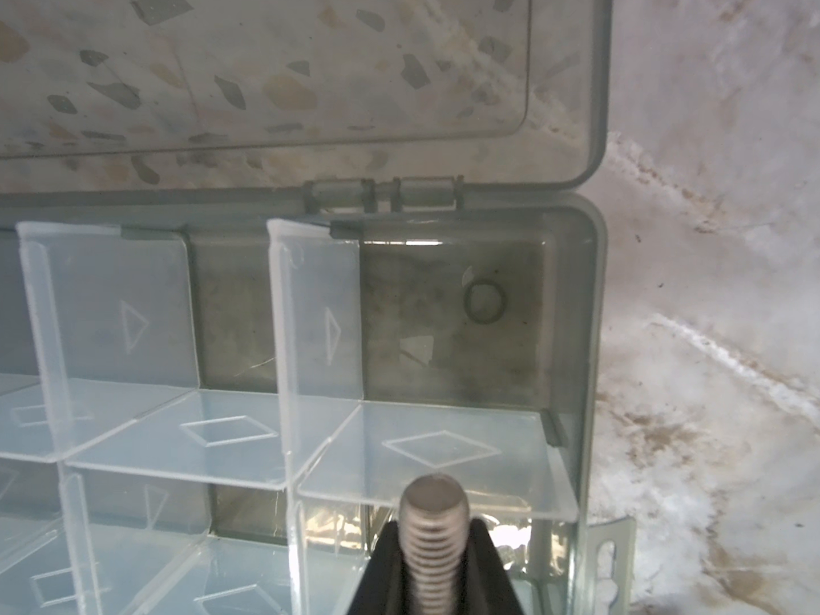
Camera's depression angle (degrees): 75
